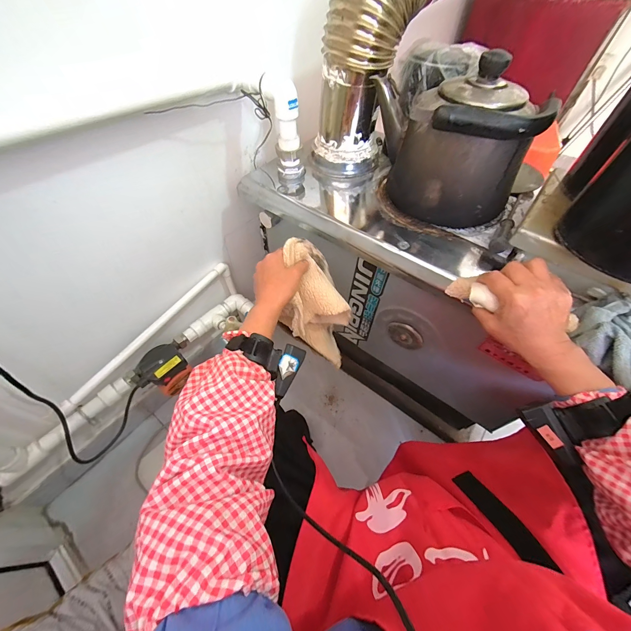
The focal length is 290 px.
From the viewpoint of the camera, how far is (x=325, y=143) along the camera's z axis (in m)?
0.576

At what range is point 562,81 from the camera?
1030 millimetres

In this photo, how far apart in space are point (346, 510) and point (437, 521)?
0.389 feet

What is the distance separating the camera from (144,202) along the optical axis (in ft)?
1.980

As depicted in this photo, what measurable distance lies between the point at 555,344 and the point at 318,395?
0.663 meters

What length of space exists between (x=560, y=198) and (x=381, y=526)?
553 mm

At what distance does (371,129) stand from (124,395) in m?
0.779

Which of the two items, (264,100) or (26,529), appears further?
(26,529)

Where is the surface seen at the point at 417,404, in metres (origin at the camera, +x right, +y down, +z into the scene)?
(0.301, 0.264, 0.843)

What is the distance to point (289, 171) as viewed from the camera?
1.905 ft

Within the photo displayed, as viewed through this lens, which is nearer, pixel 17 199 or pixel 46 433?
pixel 17 199

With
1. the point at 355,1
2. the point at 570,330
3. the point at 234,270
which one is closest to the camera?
the point at 570,330

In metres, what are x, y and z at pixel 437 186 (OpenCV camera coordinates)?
(0.193, -0.204, 0.452)

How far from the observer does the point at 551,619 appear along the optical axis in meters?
0.181

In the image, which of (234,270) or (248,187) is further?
(234,270)

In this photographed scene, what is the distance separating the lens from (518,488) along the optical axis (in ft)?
1.424

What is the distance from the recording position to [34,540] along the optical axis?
0.620m

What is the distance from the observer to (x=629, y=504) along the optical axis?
0.267 metres

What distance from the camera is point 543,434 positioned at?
0.333 metres

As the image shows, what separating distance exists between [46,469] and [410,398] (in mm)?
961

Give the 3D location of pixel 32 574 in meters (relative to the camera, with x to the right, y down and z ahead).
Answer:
(-0.579, 0.529, 0.583)

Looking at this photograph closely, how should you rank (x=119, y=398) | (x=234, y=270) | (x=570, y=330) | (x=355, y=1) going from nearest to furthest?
(x=570, y=330) < (x=355, y=1) < (x=119, y=398) < (x=234, y=270)

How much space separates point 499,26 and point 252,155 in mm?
1097
